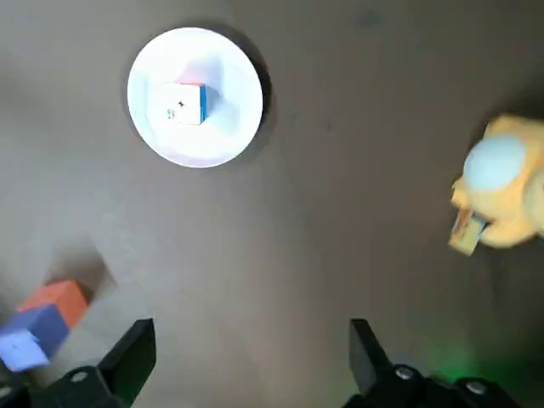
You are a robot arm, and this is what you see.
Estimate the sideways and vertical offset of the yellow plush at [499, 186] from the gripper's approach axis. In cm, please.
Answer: Move the gripper 29.5 cm to the right and 4.8 cm up.
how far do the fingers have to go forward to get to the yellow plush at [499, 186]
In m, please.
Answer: Something like 0.267 m.
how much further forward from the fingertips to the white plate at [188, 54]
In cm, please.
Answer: 31.0 cm.
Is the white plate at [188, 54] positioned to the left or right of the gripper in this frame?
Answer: I'm going with left.
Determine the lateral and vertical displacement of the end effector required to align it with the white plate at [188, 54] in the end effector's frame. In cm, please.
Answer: In the tool frame, pointing the fingers straight at the white plate at [188, 54] calls for a shift of 10.6 cm to the left and 22.2 cm up.
